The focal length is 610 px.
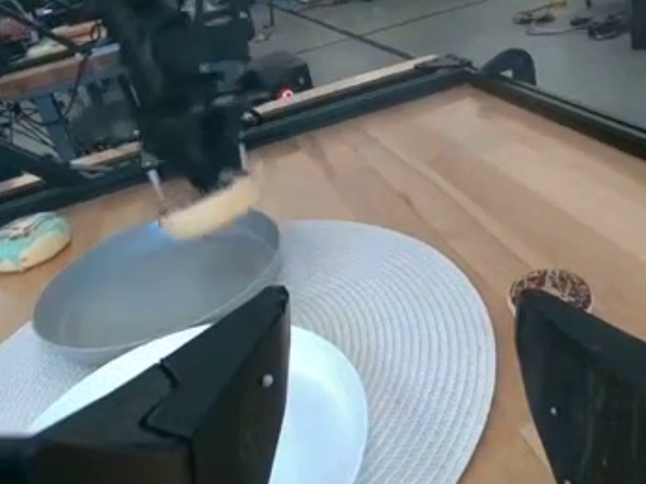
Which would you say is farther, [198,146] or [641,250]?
[198,146]

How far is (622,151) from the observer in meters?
0.52

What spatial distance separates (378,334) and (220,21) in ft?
0.81

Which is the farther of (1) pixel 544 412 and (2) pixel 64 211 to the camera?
(2) pixel 64 211

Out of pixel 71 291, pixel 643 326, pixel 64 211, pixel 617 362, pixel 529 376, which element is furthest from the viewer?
pixel 64 211

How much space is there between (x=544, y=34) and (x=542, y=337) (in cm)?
411.9

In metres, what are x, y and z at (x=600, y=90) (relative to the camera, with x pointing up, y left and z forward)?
(0.720, -1.319, 2.786)

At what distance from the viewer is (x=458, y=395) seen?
320 mm

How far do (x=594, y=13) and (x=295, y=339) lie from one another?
3.88 meters

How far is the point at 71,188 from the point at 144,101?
1.119ft

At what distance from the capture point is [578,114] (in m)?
0.58

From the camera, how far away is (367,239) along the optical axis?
1.595 ft

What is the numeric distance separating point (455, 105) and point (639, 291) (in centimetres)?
41.5

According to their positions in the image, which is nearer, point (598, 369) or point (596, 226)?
point (598, 369)

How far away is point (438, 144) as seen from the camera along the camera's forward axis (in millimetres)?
629

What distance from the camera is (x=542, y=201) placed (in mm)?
475

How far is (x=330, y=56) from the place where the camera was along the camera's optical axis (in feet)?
12.63

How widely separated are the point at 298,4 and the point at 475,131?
420.8 centimetres

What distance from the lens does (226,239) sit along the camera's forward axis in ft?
1.75

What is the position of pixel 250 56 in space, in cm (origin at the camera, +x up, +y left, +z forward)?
(13.7, 5.3, 44.7)

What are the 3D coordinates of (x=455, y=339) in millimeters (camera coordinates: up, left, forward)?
(-58, -79, 358)

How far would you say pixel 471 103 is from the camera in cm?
71.6

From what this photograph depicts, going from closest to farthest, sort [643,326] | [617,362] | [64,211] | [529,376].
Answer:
[617,362]
[529,376]
[643,326]
[64,211]
